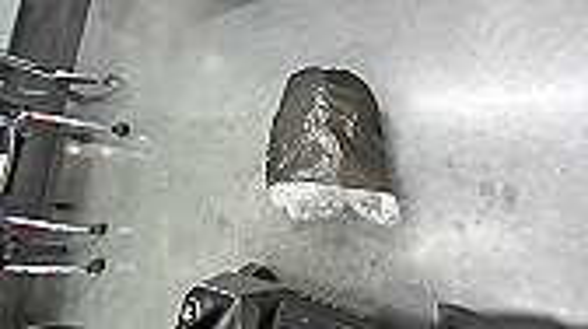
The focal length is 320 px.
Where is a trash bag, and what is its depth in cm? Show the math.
Pixel: (327, 173)
Endpoints: (332, 71), (332, 215)
Size in the image = 215 - 71 = 144 px
Physical size ≈ 32.1 cm
Distance = focal length × physical size / size in the image = 320 × 32.1 / 144 = 71.3 cm
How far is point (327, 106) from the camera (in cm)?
68.4
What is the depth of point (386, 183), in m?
0.68
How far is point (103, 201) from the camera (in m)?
1.65
